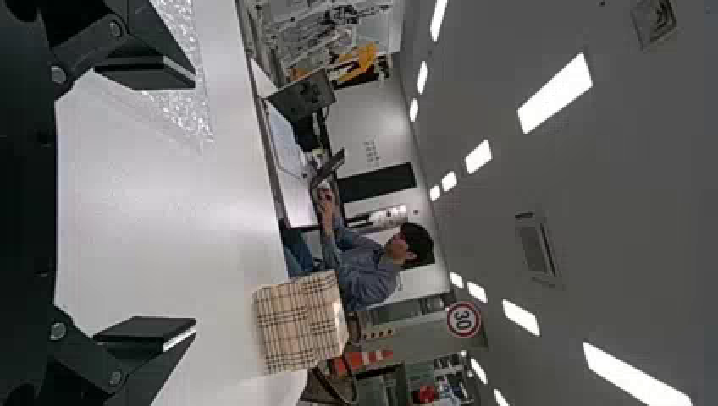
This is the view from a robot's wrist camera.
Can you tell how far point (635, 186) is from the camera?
2430 millimetres
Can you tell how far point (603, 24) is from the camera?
2403 millimetres
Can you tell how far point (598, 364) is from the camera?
3283 millimetres
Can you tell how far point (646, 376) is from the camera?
2721 millimetres
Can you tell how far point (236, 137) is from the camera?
540 millimetres
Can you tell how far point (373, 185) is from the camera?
8510 millimetres
